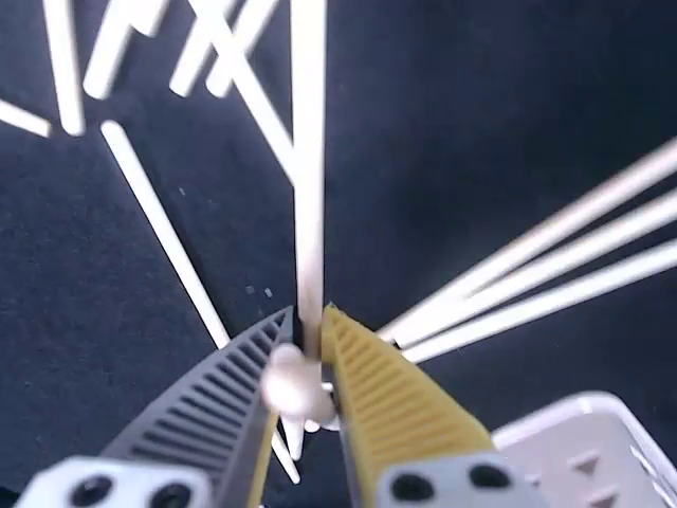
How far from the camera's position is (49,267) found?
7.18 inches

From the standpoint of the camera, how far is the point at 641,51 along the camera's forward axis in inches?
5.29

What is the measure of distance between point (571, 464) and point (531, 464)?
0.68 inches

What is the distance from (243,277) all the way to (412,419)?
10.5 cm

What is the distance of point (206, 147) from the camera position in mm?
154

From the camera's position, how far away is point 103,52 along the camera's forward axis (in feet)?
0.448

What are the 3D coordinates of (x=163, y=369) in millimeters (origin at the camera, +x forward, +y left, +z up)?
(210, 71, -53)

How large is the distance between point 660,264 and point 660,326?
0.033 meters

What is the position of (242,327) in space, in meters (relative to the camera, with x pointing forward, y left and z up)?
(0.196, 0.034, -0.032)

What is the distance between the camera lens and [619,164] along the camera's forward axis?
15.3 cm

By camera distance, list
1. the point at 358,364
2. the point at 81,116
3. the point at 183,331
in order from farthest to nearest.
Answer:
the point at 183,331 → the point at 81,116 → the point at 358,364

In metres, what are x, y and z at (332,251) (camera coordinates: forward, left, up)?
(0.174, -0.002, -0.001)

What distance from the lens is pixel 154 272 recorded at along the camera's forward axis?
182 millimetres

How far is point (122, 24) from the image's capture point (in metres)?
0.133

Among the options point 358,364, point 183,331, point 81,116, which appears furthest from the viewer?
point 183,331

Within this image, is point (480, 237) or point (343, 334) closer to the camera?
point (343, 334)

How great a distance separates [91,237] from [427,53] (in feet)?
0.427

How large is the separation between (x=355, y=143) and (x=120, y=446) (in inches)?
4.18

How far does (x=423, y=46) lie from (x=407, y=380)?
0.091 m

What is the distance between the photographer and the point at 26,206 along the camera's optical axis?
0.168 meters

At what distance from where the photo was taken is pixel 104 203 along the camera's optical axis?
0.546 ft

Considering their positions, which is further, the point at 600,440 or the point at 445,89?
the point at 600,440

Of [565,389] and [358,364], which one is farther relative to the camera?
[565,389]
